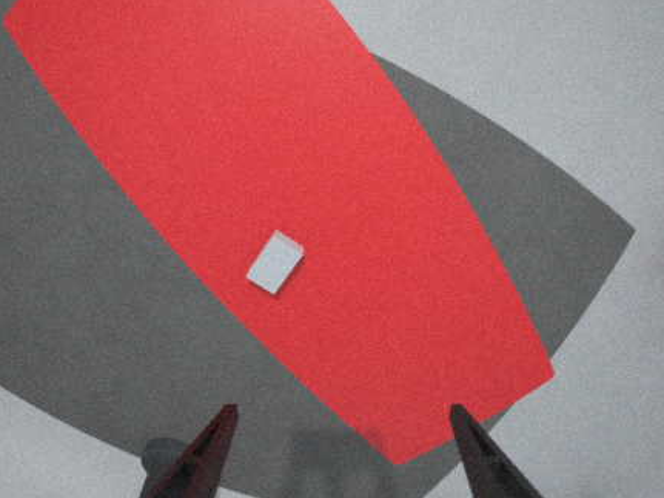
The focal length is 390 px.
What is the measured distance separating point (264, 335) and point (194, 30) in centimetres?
27.0

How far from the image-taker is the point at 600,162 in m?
1.17

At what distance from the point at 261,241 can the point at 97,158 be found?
16.3 centimetres

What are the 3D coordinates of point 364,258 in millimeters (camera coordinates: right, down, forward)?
(27, 8, 327)

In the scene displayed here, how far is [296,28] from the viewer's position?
0.26m

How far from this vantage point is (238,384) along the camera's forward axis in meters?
0.38

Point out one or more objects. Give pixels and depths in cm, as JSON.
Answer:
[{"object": "block", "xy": [274, 262], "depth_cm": 31.0}]

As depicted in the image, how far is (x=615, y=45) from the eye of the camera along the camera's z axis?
3.299 ft

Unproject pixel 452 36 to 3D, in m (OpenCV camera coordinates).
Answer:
(0.358, -0.649, 1.030)

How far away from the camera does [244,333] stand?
0.35 meters

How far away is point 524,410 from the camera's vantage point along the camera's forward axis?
1.60 metres

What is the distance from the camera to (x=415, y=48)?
104.7cm

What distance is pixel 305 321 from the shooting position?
34.9 centimetres

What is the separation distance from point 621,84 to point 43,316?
1.68 m
